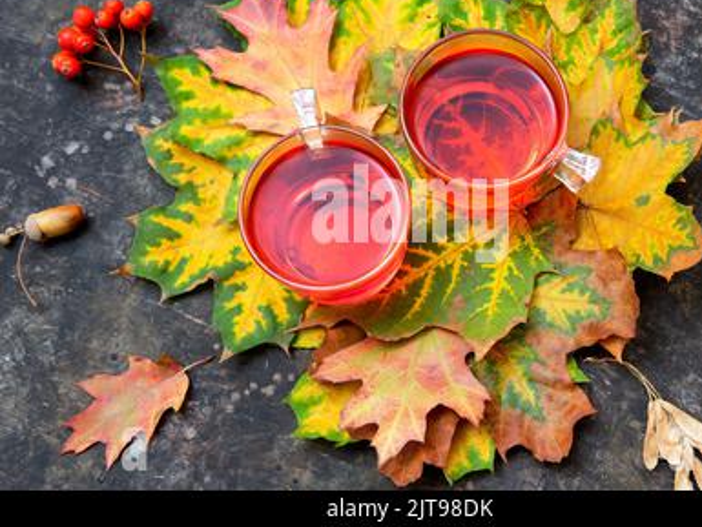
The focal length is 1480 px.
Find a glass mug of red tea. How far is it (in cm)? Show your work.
Position in the image: (327, 210)
Endpoints: (294, 93), (354, 301)
Span in pixels = √((354 - 294)² + (301 - 93)²) = 216 px
Actual span ≈ 10.3 cm
Distance = focal length · actual span / span in pixels = 1480 · 10.3 / 216 = 70.6 cm
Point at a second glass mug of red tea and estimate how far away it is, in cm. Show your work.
Position in the image: (491, 119)
Endpoints: (422, 55), (577, 190)
Span in pixels = √((577 - 422)² + (190 - 55)²) = 206 px
Actual span ≈ 9.8 cm
Distance = focal length · actual span / span in pixels = 1480 · 9.8 / 206 = 70.4 cm
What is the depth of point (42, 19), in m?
0.78
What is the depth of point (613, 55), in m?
0.73
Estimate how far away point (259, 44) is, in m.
0.73
